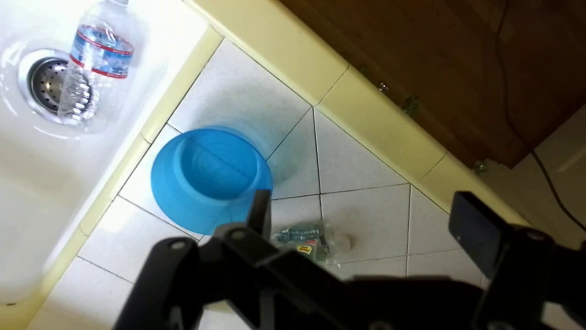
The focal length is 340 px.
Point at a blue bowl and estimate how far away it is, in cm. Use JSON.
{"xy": [210, 171], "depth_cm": 37.1}
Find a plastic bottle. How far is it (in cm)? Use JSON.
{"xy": [96, 85], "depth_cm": 45.0}
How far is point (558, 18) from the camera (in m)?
1.173
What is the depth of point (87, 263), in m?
0.418
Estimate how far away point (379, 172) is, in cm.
38.6
